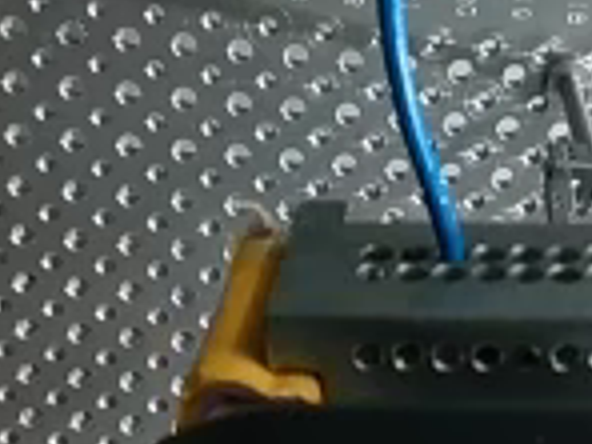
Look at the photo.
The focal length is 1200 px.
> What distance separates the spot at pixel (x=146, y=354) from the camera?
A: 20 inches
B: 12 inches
A
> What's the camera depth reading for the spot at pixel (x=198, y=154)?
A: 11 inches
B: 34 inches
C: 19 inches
C
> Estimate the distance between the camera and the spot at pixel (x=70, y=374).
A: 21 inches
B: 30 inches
A
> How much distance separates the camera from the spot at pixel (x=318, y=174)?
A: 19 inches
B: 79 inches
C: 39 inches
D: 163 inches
A
